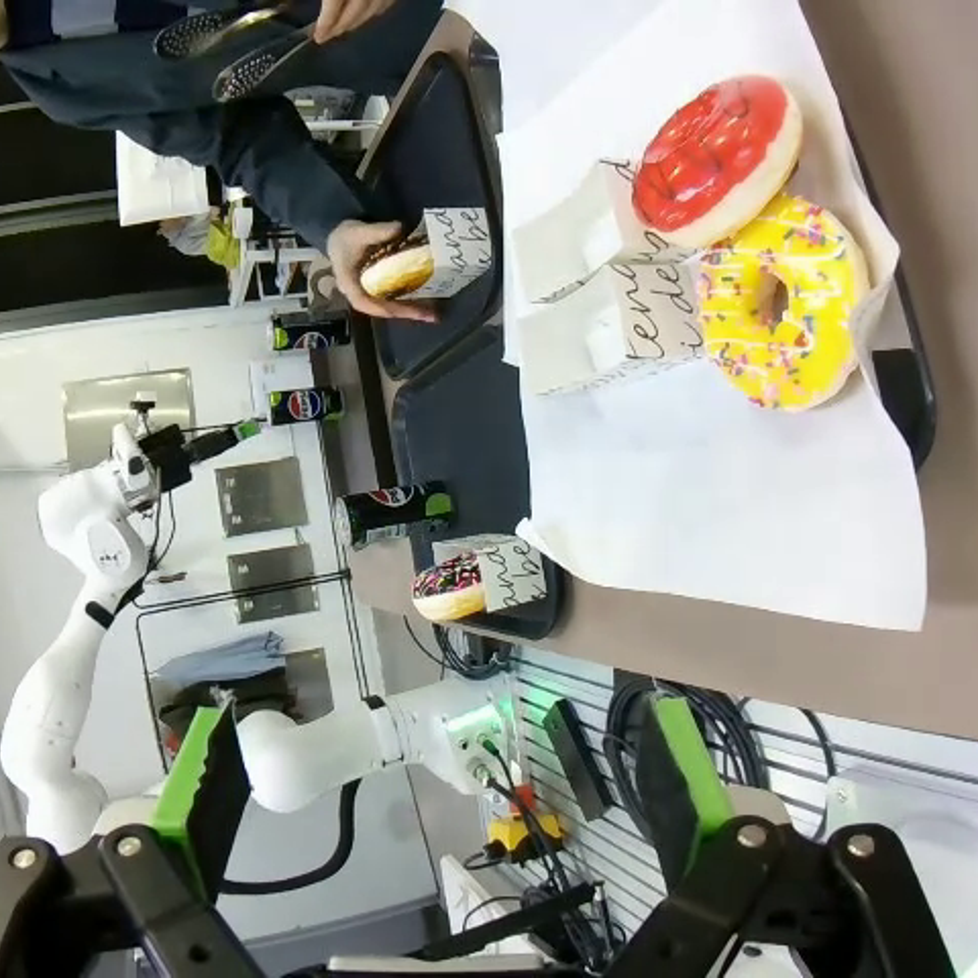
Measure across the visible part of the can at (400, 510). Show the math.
Physical size ≈ 12.2 cm
Endpoints: (336, 526), (451, 498)
Size in the image = sqrt((451 - 336)^2 + (526 - 498)^2) = 118 px
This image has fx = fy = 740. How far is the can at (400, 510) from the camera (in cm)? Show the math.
Depth = focal length * physical size / size in the image = 740 * 12.2 / 118 = 76.5 cm
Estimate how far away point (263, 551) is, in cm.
321.5
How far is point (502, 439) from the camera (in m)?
0.628
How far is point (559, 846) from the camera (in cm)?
94.0
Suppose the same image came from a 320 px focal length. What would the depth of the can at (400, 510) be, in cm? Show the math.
Depth = focal length * physical size / size in the image = 320 * 12.2 / 118 = 33.1 cm
